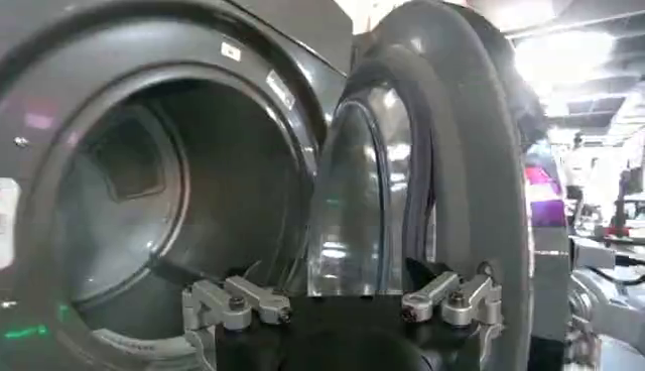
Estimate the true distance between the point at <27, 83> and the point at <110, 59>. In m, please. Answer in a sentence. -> The direct distance between the point at <27, 83> and the point at <110, 59> works out to 0.077 m.
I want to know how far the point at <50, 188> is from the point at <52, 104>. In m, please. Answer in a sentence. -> The vector from the point at <50, 188> to the point at <52, 104> has a length of 0.078 m.
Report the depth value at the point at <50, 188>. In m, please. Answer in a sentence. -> Looking through the camera, the point at <50, 188> is about 0.303 m away.
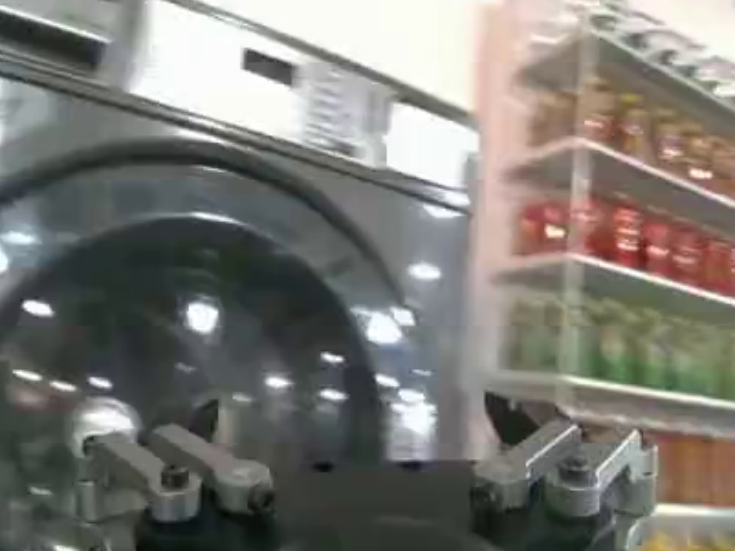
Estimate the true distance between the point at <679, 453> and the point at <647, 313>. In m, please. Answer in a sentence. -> The direct distance between the point at <679, 453> and the point at <647, 313> works out to 0.429 m.
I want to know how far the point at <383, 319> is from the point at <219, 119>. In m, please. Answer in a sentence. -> The vector from the point at <383, 319> to the point at <219, 119> has a length of 0.288 m.
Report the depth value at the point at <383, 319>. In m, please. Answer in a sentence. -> Looking through the camera, the point at <383, 319> is about 0.710 m away.
